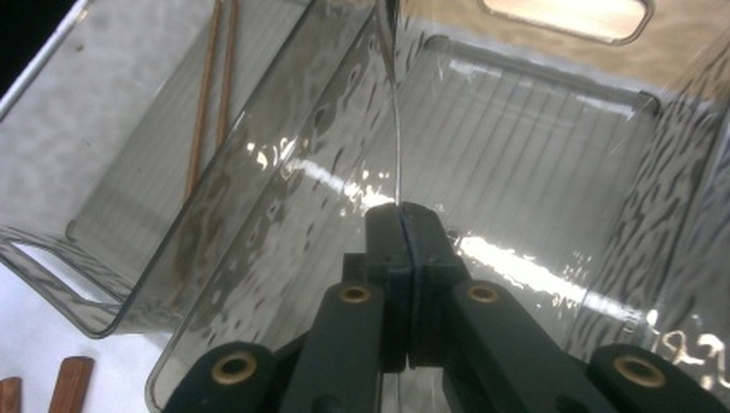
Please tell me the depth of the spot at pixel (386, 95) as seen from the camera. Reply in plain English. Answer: That's 24.3 cm.
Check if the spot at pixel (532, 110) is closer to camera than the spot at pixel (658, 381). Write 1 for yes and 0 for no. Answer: 0
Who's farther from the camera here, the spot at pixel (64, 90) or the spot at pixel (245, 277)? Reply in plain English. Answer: The more distant is the spot at pixel (64, 90).
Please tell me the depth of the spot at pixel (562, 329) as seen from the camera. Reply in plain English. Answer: 19.4 cm.
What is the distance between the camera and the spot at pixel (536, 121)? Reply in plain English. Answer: 22.9 cm from the camera.
